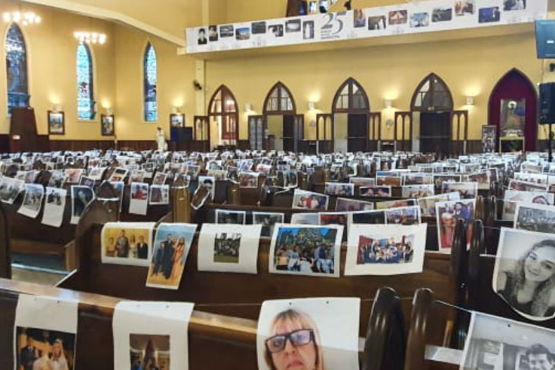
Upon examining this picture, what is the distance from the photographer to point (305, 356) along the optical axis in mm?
865

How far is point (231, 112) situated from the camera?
18589 millimetres

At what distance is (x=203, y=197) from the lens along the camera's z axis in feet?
9.74

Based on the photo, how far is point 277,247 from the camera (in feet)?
5.16

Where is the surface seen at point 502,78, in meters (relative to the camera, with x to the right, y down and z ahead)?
(6.84, -3.24, 14.94)

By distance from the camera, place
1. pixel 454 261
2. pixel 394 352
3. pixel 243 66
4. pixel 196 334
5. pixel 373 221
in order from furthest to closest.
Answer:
pixel 243 66, pixel 373 221, pixel 454 261, pixel 196 334, pixel 394 352

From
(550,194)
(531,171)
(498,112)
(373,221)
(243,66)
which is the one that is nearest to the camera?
(373,221)

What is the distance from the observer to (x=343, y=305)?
884 millimetres

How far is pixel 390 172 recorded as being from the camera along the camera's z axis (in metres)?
4.37

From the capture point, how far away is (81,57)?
18.8 metres

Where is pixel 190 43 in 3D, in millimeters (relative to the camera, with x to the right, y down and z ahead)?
(-3021, -4921, 16952)

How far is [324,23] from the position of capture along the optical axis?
15.2m

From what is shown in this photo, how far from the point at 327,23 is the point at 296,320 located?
15294mm

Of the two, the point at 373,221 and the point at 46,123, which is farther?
the point at 46,123

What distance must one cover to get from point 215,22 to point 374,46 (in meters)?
6.10

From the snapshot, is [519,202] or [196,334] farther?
[519,202]

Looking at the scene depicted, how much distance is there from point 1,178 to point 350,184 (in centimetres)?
234

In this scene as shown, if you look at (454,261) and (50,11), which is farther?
(50,11)

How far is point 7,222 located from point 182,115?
17520 mm

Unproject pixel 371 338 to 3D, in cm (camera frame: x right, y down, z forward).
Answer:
(14, 23, 75)

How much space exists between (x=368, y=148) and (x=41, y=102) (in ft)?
37.7

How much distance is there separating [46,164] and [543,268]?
18.8 feet

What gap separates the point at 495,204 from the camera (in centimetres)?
235
